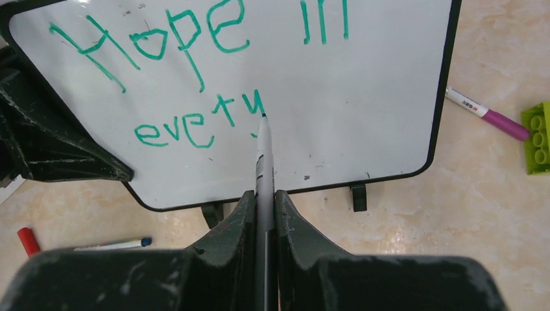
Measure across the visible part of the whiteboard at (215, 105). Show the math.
True span ≈ 30.4 cm
Opposite edges: (66, 105), (440, 105)
Span in the image = 440 − 66 = 374 px
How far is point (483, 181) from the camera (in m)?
0.273
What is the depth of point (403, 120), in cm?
23.3
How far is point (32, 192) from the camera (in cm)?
37.2
